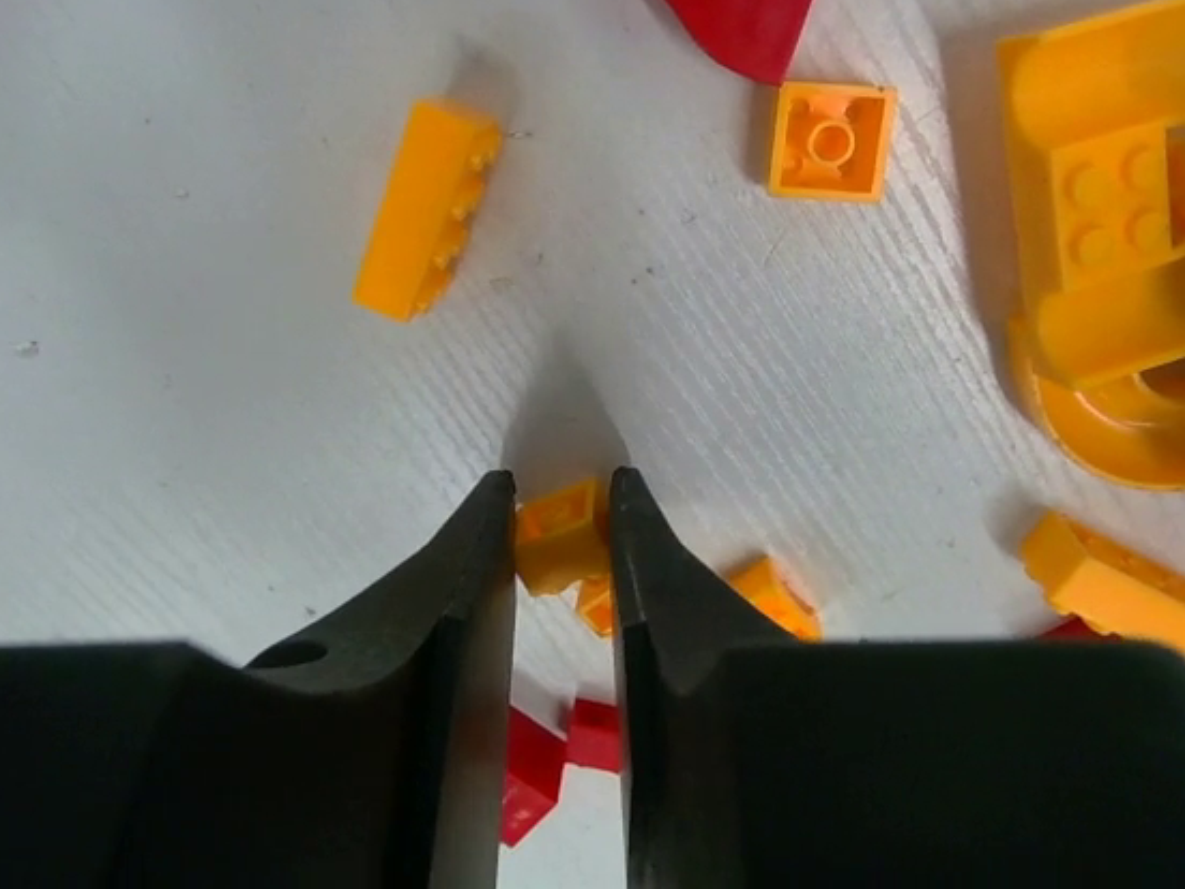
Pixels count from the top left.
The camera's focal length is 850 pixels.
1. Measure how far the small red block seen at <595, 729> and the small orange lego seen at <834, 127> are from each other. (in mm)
117 mm
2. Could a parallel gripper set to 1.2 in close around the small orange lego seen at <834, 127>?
yes
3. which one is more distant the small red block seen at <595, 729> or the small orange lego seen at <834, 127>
the small red block
